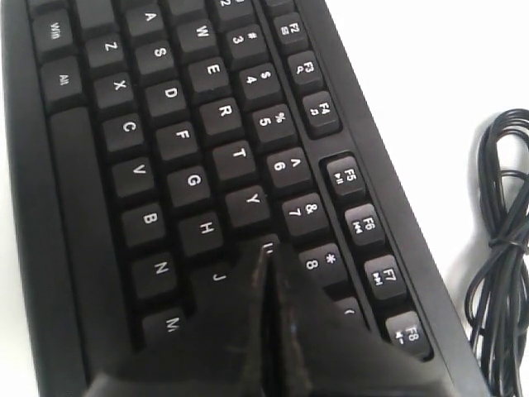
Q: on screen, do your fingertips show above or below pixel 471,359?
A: Above.
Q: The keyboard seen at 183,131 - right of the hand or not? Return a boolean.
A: False
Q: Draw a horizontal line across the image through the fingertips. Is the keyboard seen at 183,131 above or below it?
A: Above.
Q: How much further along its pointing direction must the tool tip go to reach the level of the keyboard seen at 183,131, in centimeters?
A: 5.6 centimeters.
